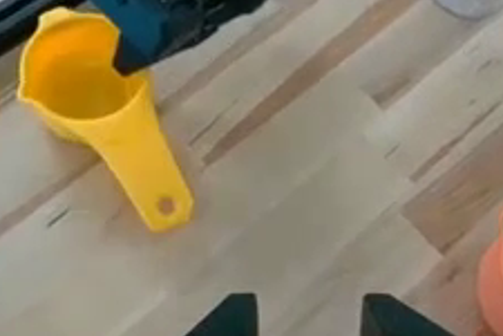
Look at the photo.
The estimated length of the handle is 0.055 m.
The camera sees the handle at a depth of 0.396 m.
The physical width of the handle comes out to 0.032 m.
